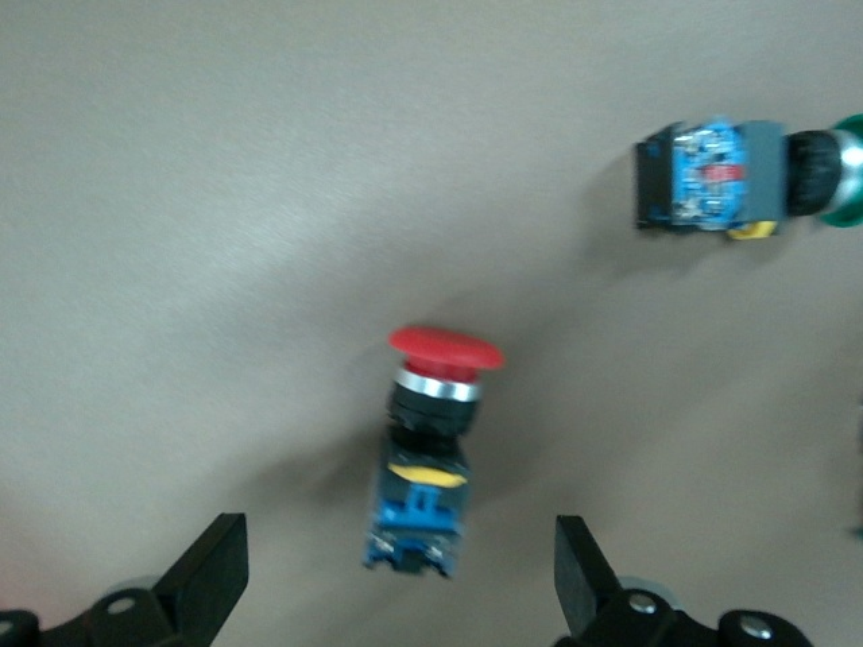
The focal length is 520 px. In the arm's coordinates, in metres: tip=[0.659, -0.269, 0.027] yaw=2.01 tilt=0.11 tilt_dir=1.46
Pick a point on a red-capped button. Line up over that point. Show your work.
Red-capped button: at (429, 452)
Going straight down, the gripper lands at: (402, 521)
Gap right in the image ≈ 0.010 m
Gap up in the image ≈ 0.021 m
Image right, in the arm's axes = (cos(yaw), sin(yaw)) = (cos(2.01), sin(2.01)) = (-0.425, 0.905)
Image up, in the arm's axes = (-sin(yaw), cos(yaw)) = (-0.905, -0.425)
Move = gap right × image right + gap up × image up = 0.010 × (-0.425, 0.905) + 0.021 × (-0.905, -0.425) = (-0.023, 0.000) m
Target = tip + move = (0.659, -0.269) + (-0.023, 0.000) = (0.636, -0.269) m
Length of the move = √((-0.023)² + 0.000²) = 0.023 m
Lined up before moving (within 0.02 m)? 0.023 ≥ 0.02, so no
